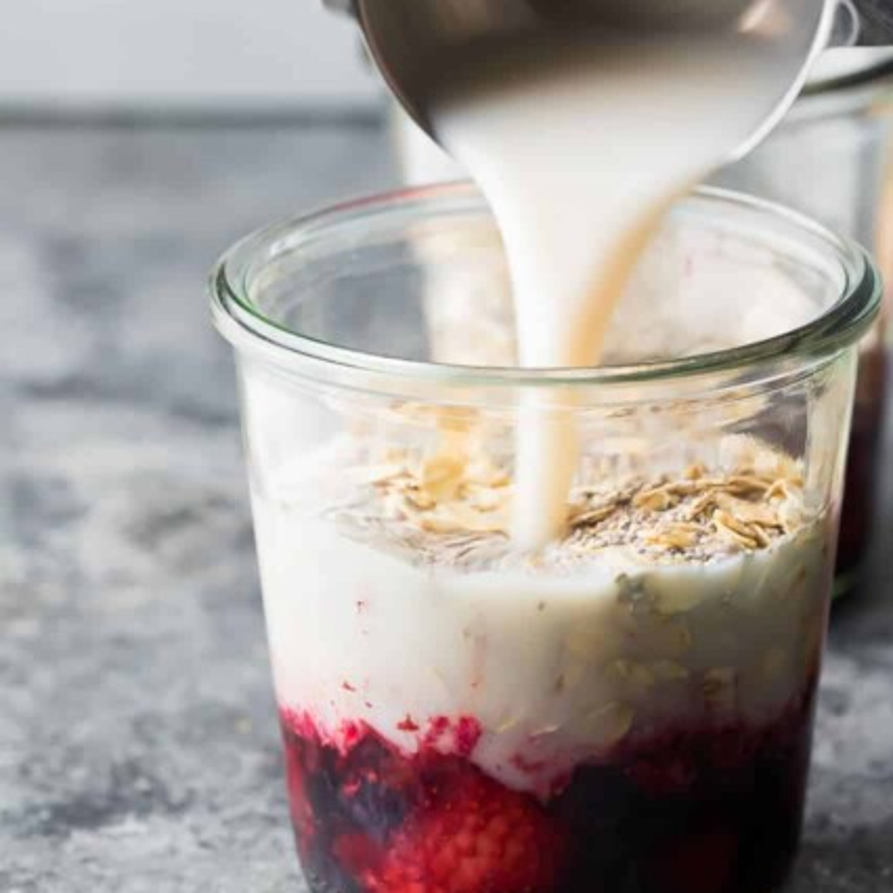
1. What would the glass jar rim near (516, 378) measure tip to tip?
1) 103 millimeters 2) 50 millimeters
1
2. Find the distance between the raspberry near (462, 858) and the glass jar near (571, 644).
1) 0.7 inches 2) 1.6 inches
2
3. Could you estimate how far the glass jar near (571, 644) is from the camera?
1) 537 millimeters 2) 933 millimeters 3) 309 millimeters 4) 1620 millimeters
1
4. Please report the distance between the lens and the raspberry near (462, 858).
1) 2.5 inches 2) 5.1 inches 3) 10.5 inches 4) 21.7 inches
4
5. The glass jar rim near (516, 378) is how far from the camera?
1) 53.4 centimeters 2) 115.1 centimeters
1
